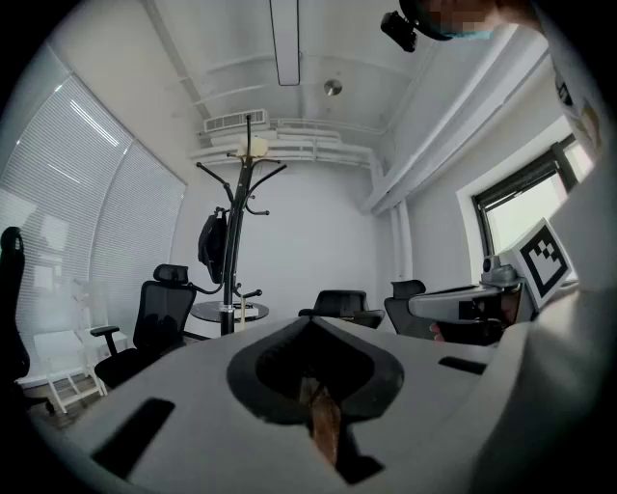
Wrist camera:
Of the two, the point at [201, 337] and the dark bag at [211, 246], which is closest to the camera?
The dark bag at [211, 246].
Of the two, the stand at [231, 240] and the point at [317, 194], which is closest to the camera?
The stand at [231, 240].
Of the two, the point at [365, 283] and the point at [414, 168], which is closest to the camera?
The point at [414, 168].
Of the two, the point at [317, 174] and the point at [327, 322], which is closest to the camera?
The point at [327, 322].
What is the distance between the camera and the point at [337, 288], in m?
1.84 metres.
How long would a straight line from the stand at [231, 240] to the dark bag at [211, 246] be, in m?
0.16 metres.
